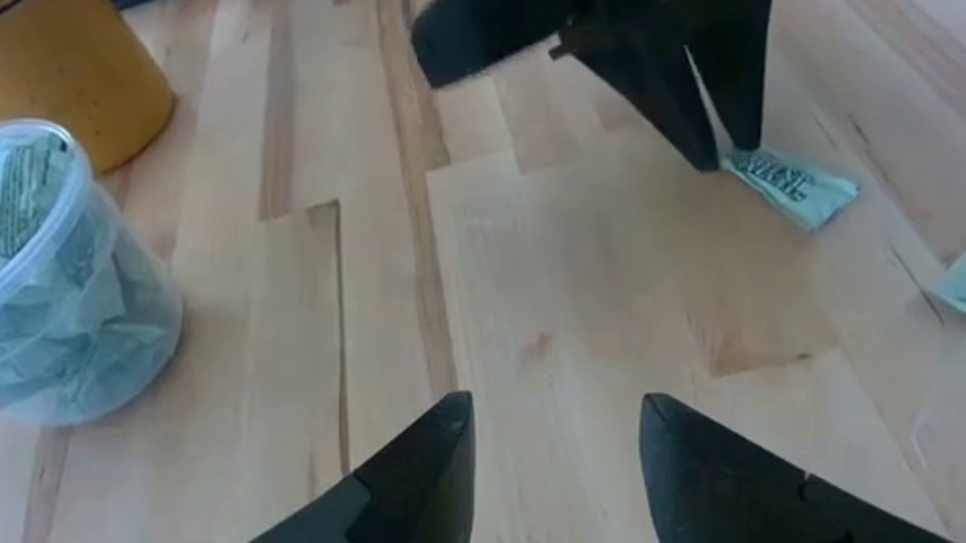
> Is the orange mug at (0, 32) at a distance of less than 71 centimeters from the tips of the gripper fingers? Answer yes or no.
Yes
